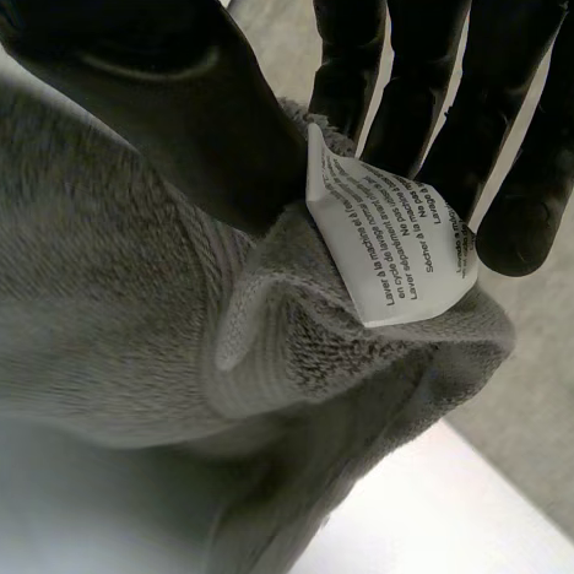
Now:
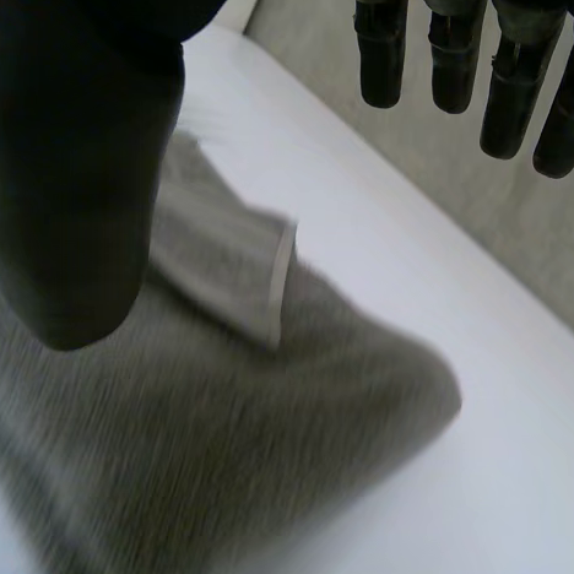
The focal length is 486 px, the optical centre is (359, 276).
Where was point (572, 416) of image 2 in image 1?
[418, 495]
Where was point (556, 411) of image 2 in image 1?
[403, 492]
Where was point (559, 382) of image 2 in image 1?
[414, 464]
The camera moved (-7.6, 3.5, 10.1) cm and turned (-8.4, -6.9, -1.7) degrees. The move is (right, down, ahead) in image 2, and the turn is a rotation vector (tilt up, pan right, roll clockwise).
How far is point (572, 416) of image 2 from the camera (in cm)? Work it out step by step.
Same point in image 1: (418, 495)
Lens distortion: small
Corrected for the turn = (418, 495) rotated by (8.4, 6.9, 1.7) degrees = (468, 420)
Disparity in x = 468 - 572 = -104 px
Pixels from centre = 468 - 359 = 109 px
Depth = (focal length · move right - pixels from centre · move ahead) / disparity = (486 · (-7.6) - 109 · 10.1) / (-104) = (-3693.6 - 1100.9) / (-104) = -4794.5 / (-104) = 46.1 cm
